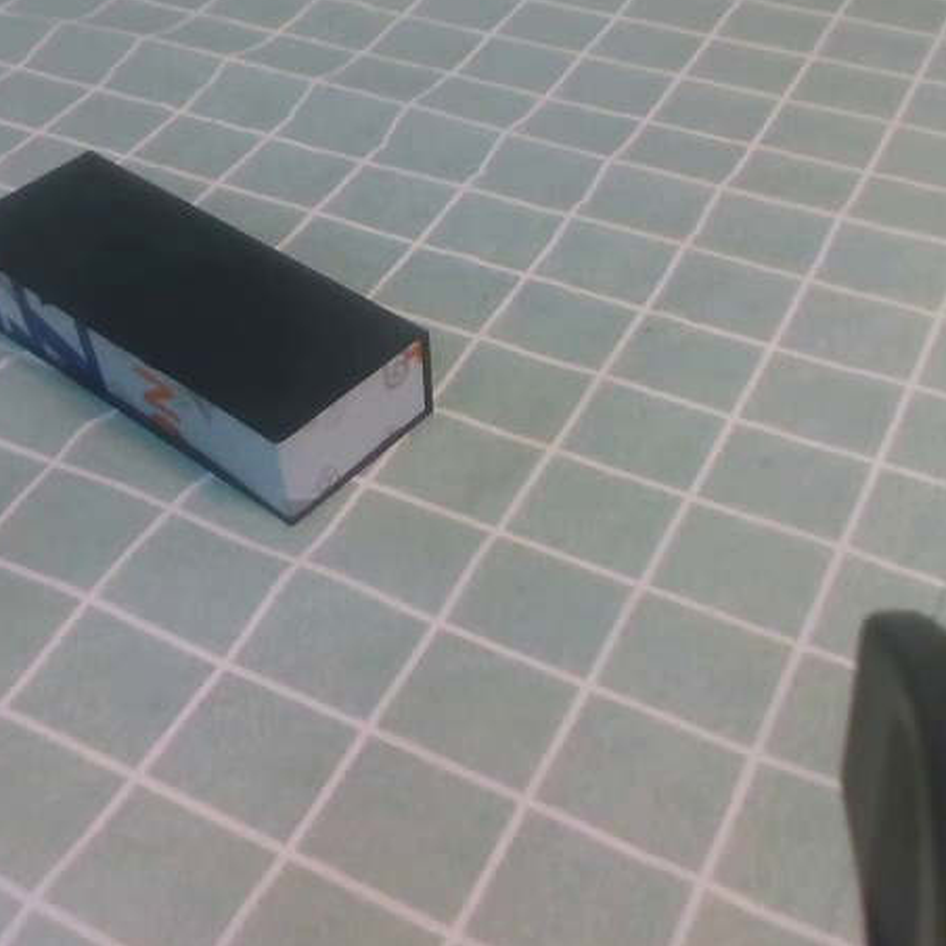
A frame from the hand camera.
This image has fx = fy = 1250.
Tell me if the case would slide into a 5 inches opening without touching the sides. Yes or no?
Yes.
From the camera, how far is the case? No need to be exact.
The camera sees the case at a depth of 16 inches.
